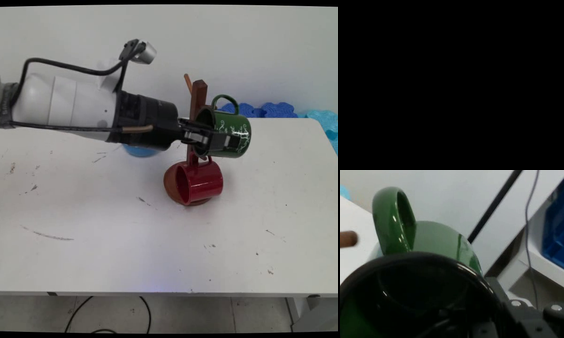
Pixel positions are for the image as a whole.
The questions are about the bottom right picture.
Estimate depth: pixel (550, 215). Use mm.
1376mm

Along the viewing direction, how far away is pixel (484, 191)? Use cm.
108cm

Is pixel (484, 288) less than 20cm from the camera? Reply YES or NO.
YES

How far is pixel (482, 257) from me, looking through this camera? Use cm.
121cm

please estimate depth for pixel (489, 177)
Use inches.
41in

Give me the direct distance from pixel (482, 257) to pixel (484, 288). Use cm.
107cm

